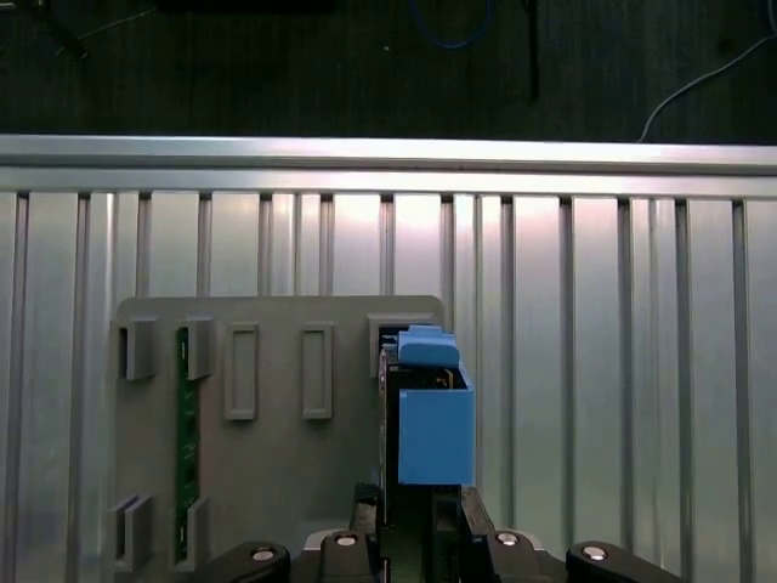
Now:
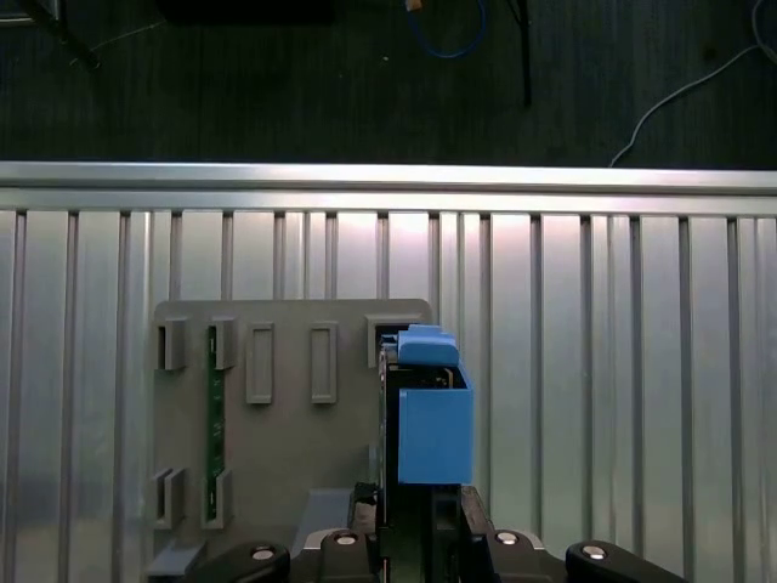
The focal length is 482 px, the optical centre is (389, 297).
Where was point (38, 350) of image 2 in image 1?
out of view
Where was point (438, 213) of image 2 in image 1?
[452, 195]
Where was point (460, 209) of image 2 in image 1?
[478, 191]
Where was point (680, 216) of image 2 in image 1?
[734, 200]
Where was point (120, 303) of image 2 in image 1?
[78, 300]
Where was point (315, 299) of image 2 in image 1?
[307, 296]
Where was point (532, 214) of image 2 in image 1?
[561, 197]
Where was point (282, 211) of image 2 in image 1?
[269, 193]
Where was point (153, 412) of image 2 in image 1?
[115, 429]
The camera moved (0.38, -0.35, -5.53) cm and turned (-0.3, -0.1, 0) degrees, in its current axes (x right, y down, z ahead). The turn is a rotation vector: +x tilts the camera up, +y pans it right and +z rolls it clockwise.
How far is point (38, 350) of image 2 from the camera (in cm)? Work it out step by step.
Same point in image 1: out of view, so can't triangulate
Depth ≈ 35.9 cm
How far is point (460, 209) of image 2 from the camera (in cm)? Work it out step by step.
Same point in image 1: (478, 191)
Lens distortion: small
With the camera's turn undone = (478, 191) rotated by (0.3, 0.1, 0) degrees = (479, 188)
Shift in y = 188 - 209 = -21 px
Pixels from centre = 188 - 297 = -109 px
Depth = (focal length * move down - pixels from centre * move ahead) / shift = (482 * (-0.35) - (-109) * (-5.53)) / (-21) = (-168.7 - 602.77) / (-21) = -771.47 / (-21) = 36.7 cm
